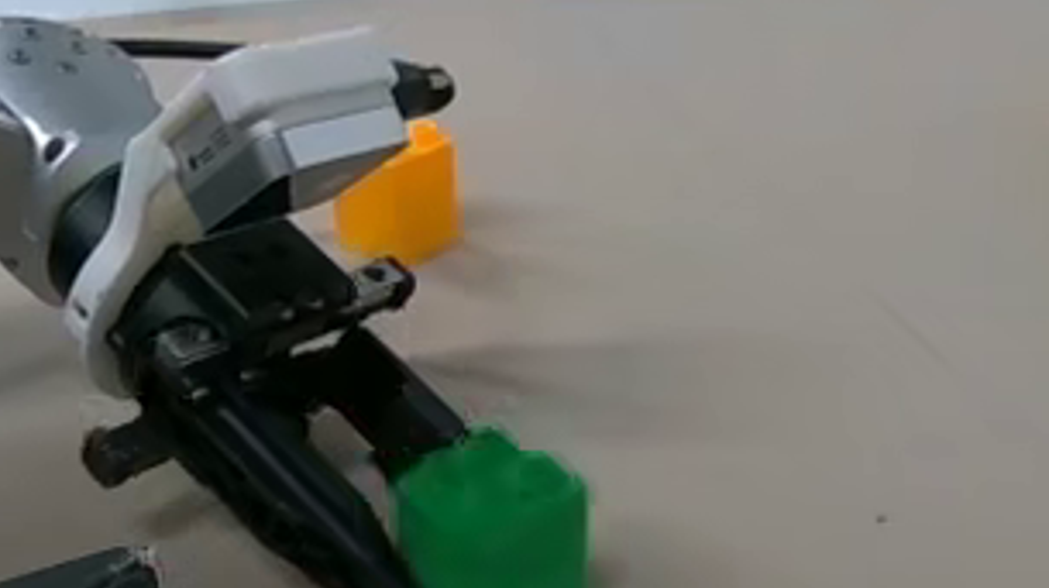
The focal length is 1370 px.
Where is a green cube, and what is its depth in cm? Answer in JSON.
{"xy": [493, 520], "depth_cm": 29.0}
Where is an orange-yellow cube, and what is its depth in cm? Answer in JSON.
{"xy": [400, 211], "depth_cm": 46.2}
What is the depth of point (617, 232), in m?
0.490
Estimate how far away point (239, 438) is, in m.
0.317
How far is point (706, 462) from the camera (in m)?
0.366
